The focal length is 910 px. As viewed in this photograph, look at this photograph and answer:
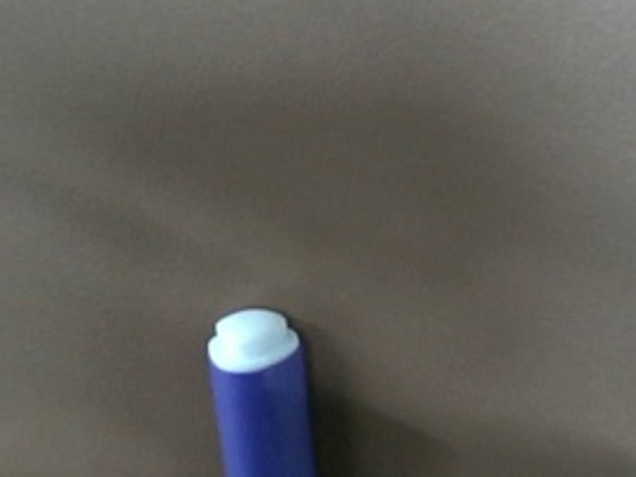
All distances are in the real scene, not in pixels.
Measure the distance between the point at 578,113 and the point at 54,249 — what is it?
8.8 centimetres

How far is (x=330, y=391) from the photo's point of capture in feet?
0.517

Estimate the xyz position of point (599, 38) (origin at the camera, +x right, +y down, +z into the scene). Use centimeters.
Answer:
(4.2, -3.0, 13.5)

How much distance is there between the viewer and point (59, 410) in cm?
16.4

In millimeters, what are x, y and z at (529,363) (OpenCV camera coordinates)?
(36, 21, 152)

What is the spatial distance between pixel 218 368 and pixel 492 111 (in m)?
0.060

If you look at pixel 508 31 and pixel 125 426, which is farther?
pixel 125 426

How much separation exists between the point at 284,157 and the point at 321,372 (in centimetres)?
3.8

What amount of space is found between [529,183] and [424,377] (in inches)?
1.50

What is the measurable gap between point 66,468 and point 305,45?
0.089 meters

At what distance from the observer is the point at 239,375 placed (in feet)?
0.479

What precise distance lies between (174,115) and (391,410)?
0.062m

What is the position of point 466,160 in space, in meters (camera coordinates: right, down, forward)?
(0.023, -0.012, 0.142)

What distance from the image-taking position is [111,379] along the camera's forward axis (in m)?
0.161

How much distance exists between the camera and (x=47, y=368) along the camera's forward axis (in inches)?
6.35

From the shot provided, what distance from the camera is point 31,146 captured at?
14.8 cm

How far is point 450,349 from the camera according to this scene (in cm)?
15.3

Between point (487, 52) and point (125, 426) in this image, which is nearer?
point (487, 52)

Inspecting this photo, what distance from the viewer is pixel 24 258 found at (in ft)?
0.508

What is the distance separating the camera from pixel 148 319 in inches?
6.16
